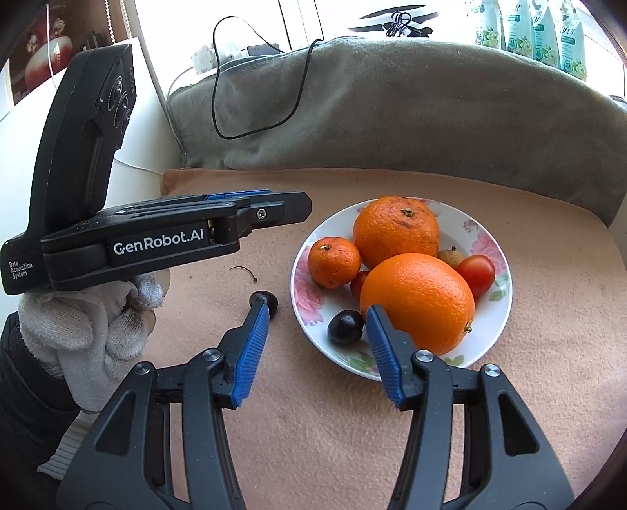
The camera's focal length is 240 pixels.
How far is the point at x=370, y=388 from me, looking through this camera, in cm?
14.2
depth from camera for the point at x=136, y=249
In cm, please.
6.5
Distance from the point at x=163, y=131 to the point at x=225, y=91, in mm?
233
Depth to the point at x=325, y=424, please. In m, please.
0.129
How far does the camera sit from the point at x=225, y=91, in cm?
29.0
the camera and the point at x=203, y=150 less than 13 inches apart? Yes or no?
No
